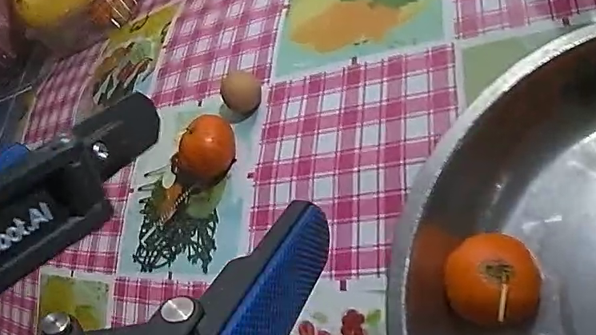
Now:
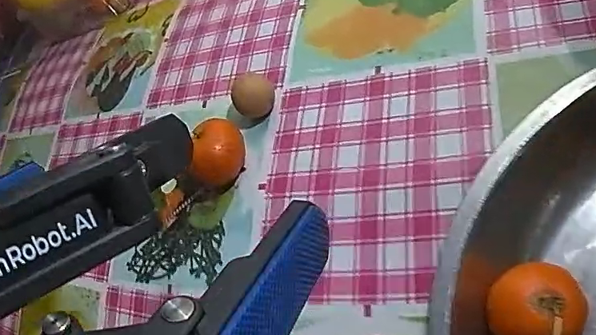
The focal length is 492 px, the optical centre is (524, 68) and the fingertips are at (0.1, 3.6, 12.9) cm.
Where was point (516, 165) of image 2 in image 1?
[469, 140]
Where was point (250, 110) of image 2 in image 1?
[239, 105]
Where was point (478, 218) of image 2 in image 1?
[433, 192]
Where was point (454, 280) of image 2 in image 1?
[410, 252]
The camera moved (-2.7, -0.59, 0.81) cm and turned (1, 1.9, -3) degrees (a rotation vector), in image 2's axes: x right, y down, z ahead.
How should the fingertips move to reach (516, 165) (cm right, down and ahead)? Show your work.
In image 1: (469, 140)
Lens distortion: small
Without the rotation = (469, 140) rotated by (-1, -1.9, 3) degrees = (448, 146)
Disparity in x = 448 - 516 = -68 px
Pixels from centre = 448 - 524 = -76 px
Depth = (focal length * move right - pixels from centre * move ahead) / disparity = (492 * (-2.7) - (-76) * 0.81) / (-68) = (-1328.4 - (-61.56)) / (-68) = -1266.84 / (-68) = 18.6 cm
Right of the camera = (x - centre x) * depth / focal length = (516 - 524) * 18.6 / 492 = -0.3 cm
Down from the camera = (y - centre y) * depth / focal length = (165 - 68) * 18.6 / 492 = 3.7 cm
Offset = (right, down, depth) - fingertips = (-0.3, 3.7, 18.6) - (0.1, 3.6, 12.9) = (-0.4, 0.1, 5.7) cm
Between the fingers? no
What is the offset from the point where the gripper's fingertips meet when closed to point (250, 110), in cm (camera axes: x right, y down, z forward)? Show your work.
In image 1: (239, 105)
Lens distortion: too large to triangulate
Depth ~ 24.0 cm
Right of the camera ~ -15.1 cm
Down from the camera ~ 2.3 cm
Offset = (right, down, depth) - fingertips = (-15.1, 2.3, 24.0) - (0.1, 3.6, 12.9) = (-15.2, -1.3, 11.1) cm
Between the fingers? no
